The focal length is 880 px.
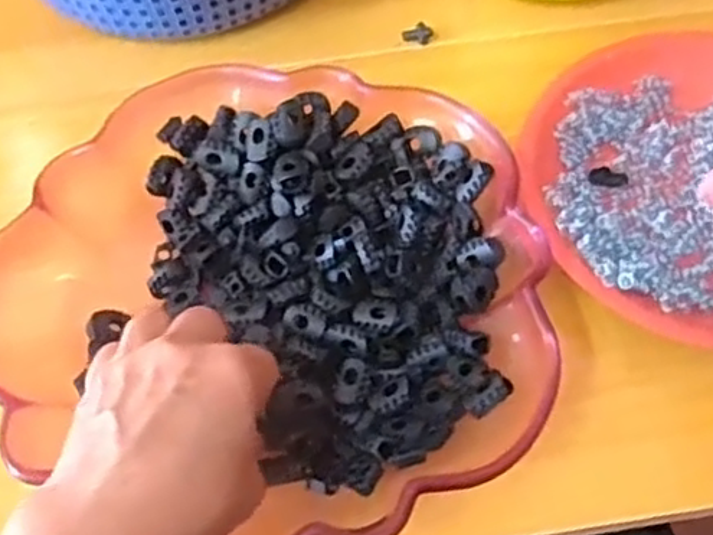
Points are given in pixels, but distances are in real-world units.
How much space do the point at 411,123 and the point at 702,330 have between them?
0.172 metres

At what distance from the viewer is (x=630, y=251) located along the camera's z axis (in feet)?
1.413

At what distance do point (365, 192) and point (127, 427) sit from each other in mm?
172

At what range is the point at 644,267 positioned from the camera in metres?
0.426

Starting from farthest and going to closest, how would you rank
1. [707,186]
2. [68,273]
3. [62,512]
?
[68,273]
[707,186]
[62,512]

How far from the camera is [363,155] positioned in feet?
1.402

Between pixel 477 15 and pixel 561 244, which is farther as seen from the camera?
pixel 477 15

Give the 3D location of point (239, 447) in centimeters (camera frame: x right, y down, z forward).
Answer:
(-4.2, 6.5, 32.0)

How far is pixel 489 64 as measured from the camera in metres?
0.533

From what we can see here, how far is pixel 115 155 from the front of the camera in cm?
44.0

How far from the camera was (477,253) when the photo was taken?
0.403 m

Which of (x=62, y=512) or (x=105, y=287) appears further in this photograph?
(x=105, y=287)

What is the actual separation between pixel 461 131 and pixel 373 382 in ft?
0.423

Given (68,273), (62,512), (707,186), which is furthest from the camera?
(68,273)

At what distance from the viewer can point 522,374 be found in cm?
37.8

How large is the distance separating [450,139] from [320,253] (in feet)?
0.280

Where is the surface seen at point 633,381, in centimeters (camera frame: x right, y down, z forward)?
(13.3, 5.5, 42.0)

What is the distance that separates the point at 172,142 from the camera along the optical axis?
1.480 feet

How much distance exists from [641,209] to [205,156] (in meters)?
0.224

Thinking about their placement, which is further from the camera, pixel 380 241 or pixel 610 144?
pixel 610 144

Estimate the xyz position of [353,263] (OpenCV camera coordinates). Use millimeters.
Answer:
(-1, -2, 420)

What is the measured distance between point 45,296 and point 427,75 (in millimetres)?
258

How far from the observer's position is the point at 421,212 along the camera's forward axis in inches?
16.70
